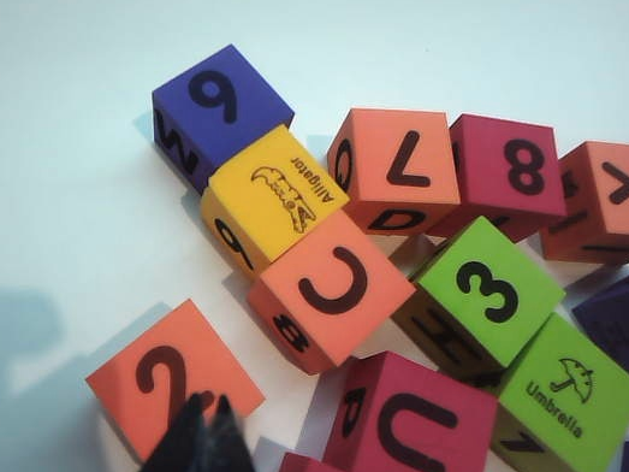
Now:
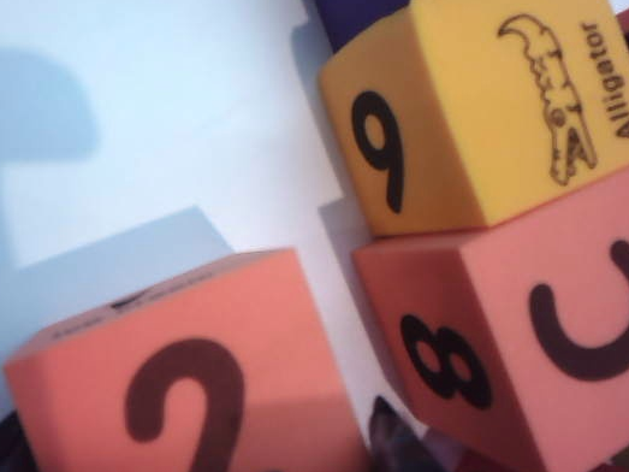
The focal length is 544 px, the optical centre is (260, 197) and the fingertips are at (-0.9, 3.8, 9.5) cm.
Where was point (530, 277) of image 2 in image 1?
[296, 277]
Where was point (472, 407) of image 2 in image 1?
[307, 348]
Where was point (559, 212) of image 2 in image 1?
[304, 244]
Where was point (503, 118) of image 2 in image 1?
[264, 214]
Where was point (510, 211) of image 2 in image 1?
[280, 252]
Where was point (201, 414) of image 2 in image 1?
[168, 376]
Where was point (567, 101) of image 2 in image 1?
[293, 196]
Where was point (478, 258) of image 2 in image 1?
[269, 277]
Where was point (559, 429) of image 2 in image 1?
[330, 339]
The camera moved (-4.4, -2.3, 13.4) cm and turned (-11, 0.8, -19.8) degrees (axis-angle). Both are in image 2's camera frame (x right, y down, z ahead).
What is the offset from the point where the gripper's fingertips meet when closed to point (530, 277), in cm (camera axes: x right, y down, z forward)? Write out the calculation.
In image 1: (296, 277)
Lens distortion: small
Without the rotation = (296, 277) rotated by (11, -0.8, 19.8) degrees = (277, 180)
Shift in x = 277 − 530 = -253 px
Pixels from centre = 277 − 260 = 17 px
Depth = (focal length × move right − pixels from centre × move ahead) ÷ shift = (544 × (-4.4) − 17 × 13.4) ÷ (-253) = (-2393.6 − 227.8) ÷ (-253) = -2621.4 ÷ (-253) = 10.4 cm
Right of the camera = (x − centre x) × depth ÷ focal length = (530 − 260) × 10.4 ÷ 544 = 5.2 cm
Down from the camera = (y − centre y) × depth ÷ focal length = (277 − 197) × 10.4 ÷ 544 = 1.5 cm
Offset = (right, down, depth) − fingertips = (5.2, 1.5, 10.4) − (-0.9, 3.8, 9.5) = (6.1, -2.3, 0.9) cm
Between the fingers? no
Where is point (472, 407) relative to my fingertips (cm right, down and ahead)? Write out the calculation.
In image 1: (307, 348)
Lens distortion: small
Without the rotation = (307, 348) rotated by (11, -0.8, 19.8) degrees = (263, 247)
Shift in x = 263 − 472 = -209 px
Pixels from centre = 263 − 260 = 3 px
Depth = (focal length × move right − pixels from centre × move ahead) ÷ shift = (544 × (-4.4) − 3 × 13.4) ÷ (-209) = (-2393.6 − 40.2) ÷ (-209) = -2433.8 ÷ (-209) = 11.6 cm
Right of the camera = (x − centre x) × depth ÷ focal length = (472 − 260) × 11.6 ÷ 544 = 4.5 cm
Down from the camera = (y − centre y) × depth ÷ focal length = (407 − 197) × 11.6 ÷ 544 = 4.5 cm
Offset = (right, down, depth) − fingertips = (4.5, 4.5, 11.6) − (-0.9, 3.8, 9.5) = (5.4, 0.7, 2.1) cm
Between the fingers? no
